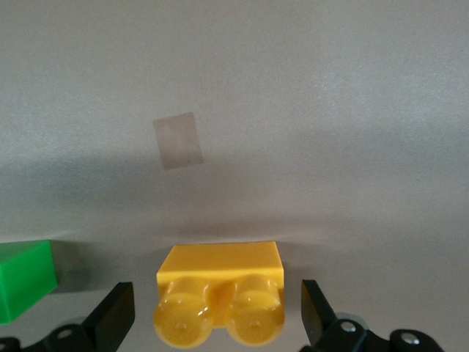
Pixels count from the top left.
[request] Which direction, as seen by the camera, would carry the green brick at pixel (26, 278) away from the yellow block at pixel (220, 290) rather than toward it: left or right?
[reply] Left.
[request] To narrow the gap between the green brick at pixel (26, 278) and the yellow block at pixel (220, 290) by nudging only the yellow block at pixel (220, 290), which side of the yellow block at pixel (220, 290) do you touch, right or left, in the camera's view?
[reply] Right.
